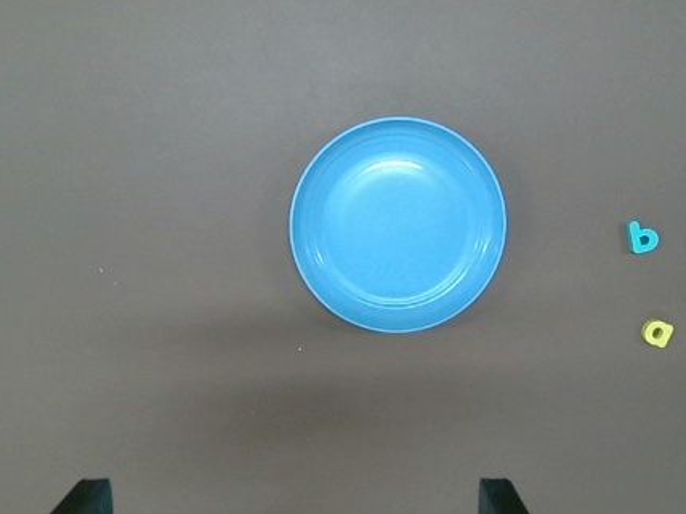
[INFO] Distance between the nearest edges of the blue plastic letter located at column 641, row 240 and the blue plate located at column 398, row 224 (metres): 0.123
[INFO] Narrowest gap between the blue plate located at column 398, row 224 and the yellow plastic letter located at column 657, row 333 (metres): 0.163
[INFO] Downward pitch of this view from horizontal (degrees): 82
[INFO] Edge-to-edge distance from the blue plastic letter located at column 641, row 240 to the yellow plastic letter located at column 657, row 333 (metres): 0.067
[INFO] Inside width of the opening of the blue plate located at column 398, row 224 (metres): 0.184
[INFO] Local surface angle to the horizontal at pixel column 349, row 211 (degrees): 4
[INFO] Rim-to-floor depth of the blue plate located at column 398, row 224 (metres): 0.017
